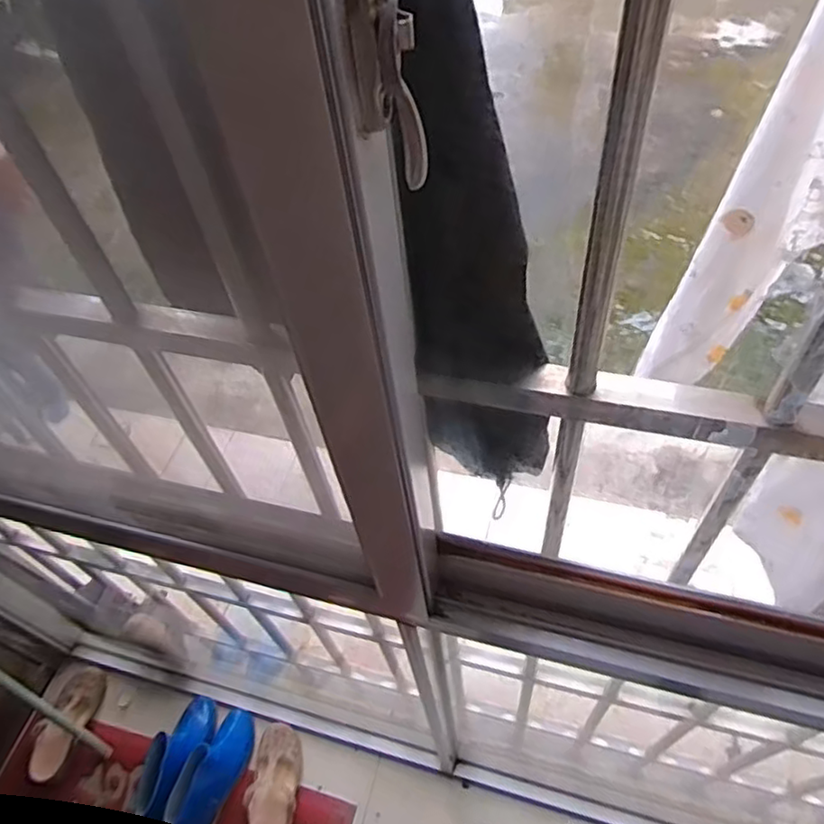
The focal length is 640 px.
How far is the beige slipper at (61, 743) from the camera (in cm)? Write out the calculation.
Opposite edges: (97, 668), (30, 781)
Real span across the view ≈ 28.4 cm
Span in pixels = √((97 − 30)² + (781 − 668)²) = 131 px
Depth = focal length × real span / span in pixels = 640 × 28.4 / 131 = 138.7 cm
